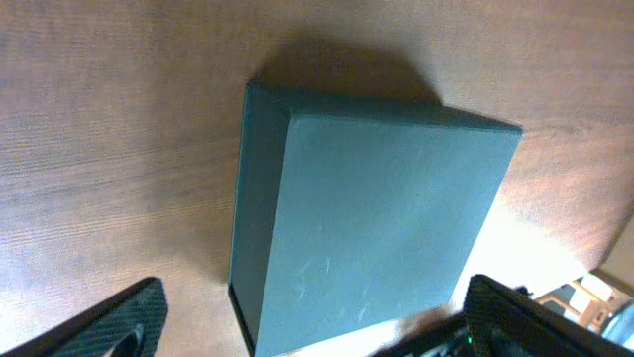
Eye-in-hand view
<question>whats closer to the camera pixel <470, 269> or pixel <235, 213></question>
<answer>Weighing pixel <470, 269> against pixel <235, 213> for camera distance, the nearer is pixel <235, 213>.</answer>
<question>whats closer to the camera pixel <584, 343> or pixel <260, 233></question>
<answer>Weighing pixel <584, 343> against pixel <260, 233> for camera distance, the nearer is pixel <584, 343>.</answer>
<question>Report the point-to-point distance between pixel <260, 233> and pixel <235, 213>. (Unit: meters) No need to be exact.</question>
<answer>The actual distance between pixel <260, 233> and pixel <235, 213> is close to 0.07m.</answer>
